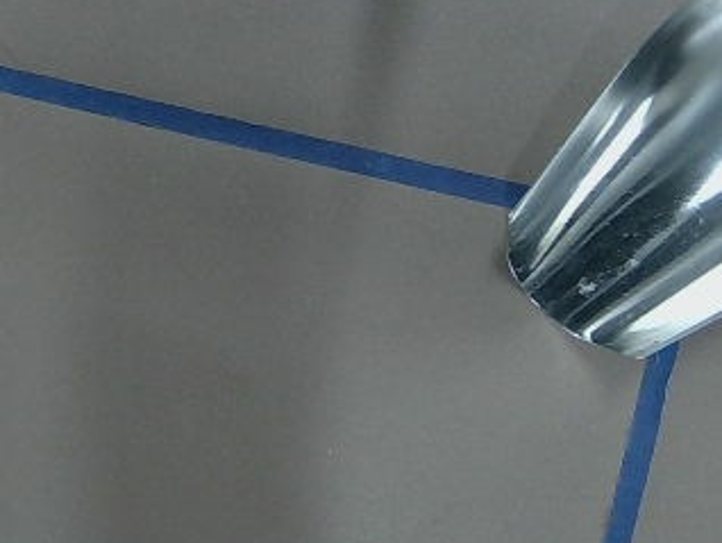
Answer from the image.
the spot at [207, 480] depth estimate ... 0.409m
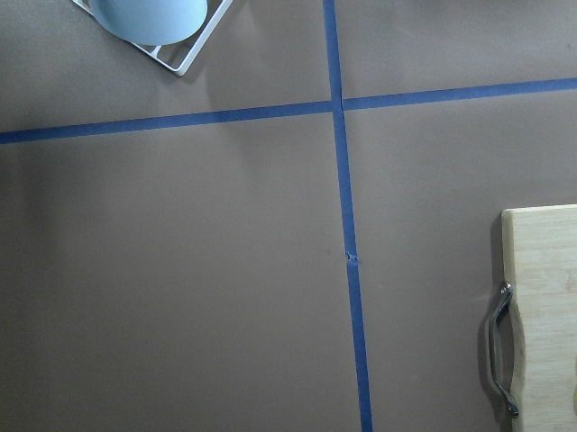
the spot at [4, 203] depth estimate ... 0.370m
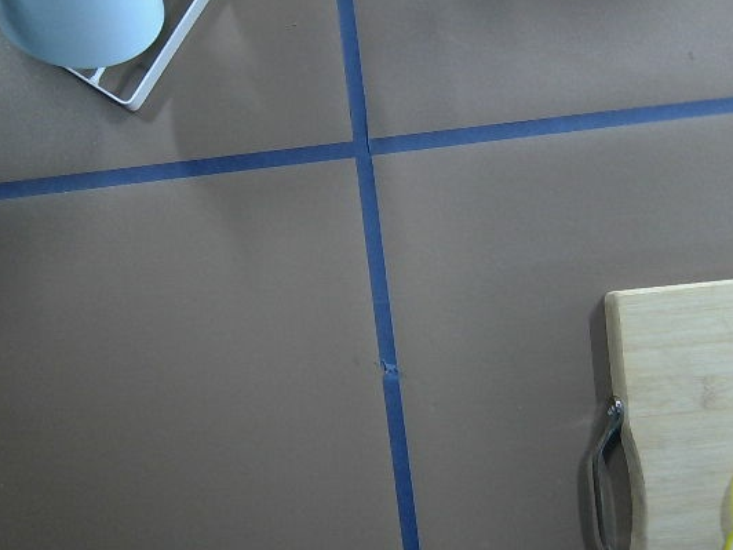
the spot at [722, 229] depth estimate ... 0.400m
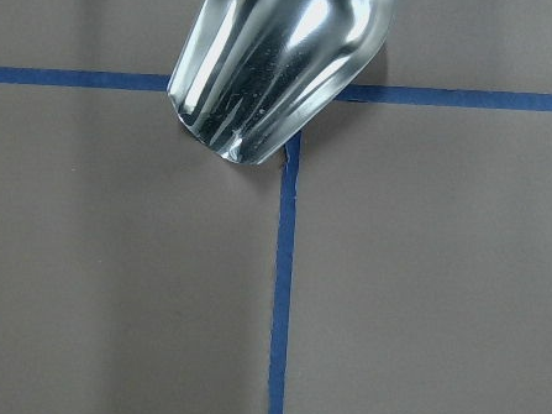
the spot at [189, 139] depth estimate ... 0.344m
